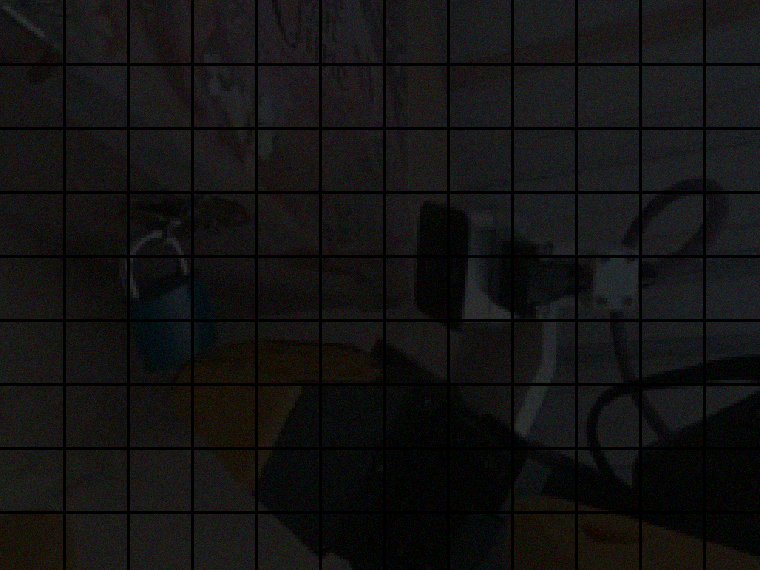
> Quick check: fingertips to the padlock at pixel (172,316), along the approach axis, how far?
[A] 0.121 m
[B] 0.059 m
[A] 0.121 m
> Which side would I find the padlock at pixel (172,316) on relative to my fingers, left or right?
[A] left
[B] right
[A] left
